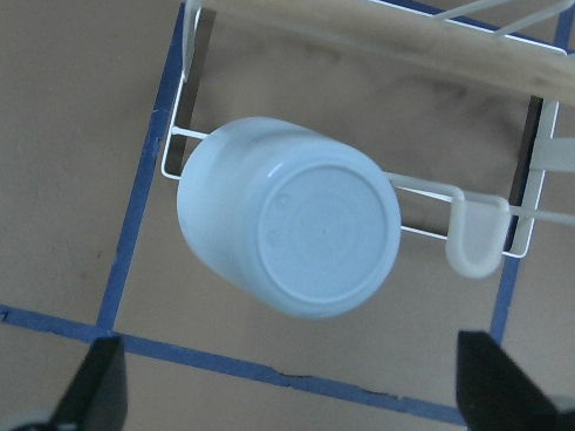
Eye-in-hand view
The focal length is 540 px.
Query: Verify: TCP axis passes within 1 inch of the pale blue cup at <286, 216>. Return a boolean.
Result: False
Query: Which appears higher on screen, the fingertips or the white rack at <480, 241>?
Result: The white rack at <480, 241>
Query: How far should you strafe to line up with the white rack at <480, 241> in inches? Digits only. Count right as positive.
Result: 2.6
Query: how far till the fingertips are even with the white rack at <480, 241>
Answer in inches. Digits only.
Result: 0.9
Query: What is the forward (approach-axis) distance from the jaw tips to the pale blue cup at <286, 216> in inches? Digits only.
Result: 0.5
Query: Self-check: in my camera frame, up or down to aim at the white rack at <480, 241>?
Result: up
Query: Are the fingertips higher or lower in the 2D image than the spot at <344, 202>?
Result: Lower
